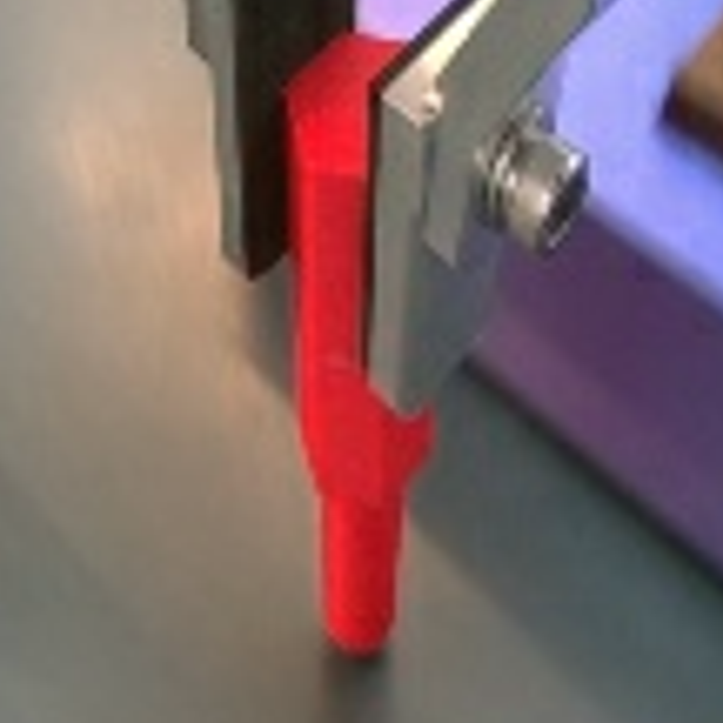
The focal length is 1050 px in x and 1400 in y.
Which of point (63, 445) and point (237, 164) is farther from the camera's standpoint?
point (63, 445)

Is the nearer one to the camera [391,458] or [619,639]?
[391,458]

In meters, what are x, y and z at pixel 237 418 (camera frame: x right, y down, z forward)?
(-0.029, 0.010, 0.244)

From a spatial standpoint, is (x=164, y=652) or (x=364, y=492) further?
(x=164, y=652)

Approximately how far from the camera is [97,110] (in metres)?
0.298

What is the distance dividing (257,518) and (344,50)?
101 millimetres

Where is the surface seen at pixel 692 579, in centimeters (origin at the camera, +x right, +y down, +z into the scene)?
(7.1, 3.5, 22.6)

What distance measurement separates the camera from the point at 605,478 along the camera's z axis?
0.239 m

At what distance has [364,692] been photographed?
209mm

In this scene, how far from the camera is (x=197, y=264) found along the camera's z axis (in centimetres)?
26.8

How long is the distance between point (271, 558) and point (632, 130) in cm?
9.9

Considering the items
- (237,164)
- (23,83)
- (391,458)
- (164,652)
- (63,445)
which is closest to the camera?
(237,164)

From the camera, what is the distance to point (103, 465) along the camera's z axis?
0.235 m

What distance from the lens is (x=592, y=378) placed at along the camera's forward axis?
0.225m

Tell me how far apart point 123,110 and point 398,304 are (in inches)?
7.18

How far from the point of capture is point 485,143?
115 mm

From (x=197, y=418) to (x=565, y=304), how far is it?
85 millimetres

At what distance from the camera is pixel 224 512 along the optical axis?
9.05 inches

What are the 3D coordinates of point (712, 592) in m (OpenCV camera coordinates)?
(0.075, 0.037, 0.225)

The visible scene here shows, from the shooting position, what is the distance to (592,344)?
0.725 ft

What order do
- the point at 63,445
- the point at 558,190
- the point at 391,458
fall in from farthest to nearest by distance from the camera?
the point at 63,445, the point at 391,458, the point at 558,190

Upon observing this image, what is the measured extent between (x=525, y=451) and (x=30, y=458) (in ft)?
0.373

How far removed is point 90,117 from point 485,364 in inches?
5.01
